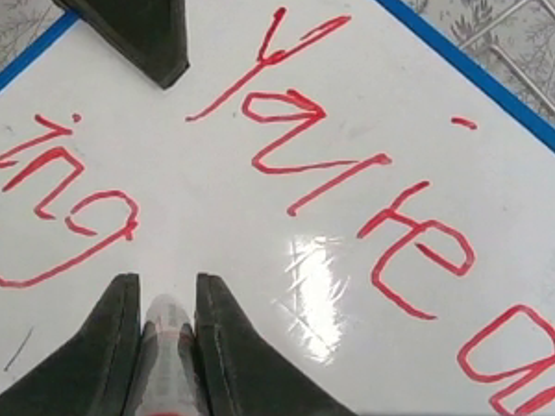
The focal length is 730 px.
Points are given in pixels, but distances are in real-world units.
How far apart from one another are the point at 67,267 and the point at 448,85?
0.484 feet

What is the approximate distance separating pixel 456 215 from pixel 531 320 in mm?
40

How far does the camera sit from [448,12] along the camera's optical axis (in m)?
0.582

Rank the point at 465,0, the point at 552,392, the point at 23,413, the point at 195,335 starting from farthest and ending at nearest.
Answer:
the point at 465,0 → the point at 552,392 → the point at 195,335 → the point at 23,413

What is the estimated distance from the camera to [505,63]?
1.891 ft

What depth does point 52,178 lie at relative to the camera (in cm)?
25.9

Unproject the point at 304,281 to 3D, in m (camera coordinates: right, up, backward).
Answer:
(0.008, -0.025, -0.249)

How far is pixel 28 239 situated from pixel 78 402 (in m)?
0.183

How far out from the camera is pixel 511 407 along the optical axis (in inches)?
9.29

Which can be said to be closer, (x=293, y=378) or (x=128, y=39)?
(x=293, y=378)

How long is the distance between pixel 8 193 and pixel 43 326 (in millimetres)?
51

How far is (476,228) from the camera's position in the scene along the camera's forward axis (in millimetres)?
250

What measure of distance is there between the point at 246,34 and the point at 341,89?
4.0cm

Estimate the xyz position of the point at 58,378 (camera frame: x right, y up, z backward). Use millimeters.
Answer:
(-28, -22, -92)

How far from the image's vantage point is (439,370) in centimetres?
24.0

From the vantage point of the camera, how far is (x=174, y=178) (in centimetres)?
25.8

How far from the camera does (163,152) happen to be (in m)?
0.260

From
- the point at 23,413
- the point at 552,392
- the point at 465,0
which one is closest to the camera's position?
the point at 23,413

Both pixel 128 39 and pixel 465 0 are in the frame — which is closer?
pixel 128 39

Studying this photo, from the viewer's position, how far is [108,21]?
0.258m

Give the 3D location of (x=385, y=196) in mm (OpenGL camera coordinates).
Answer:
(36, 4, -254)

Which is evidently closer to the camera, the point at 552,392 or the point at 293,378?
the point at 293,378

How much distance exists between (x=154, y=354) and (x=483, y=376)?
160mm
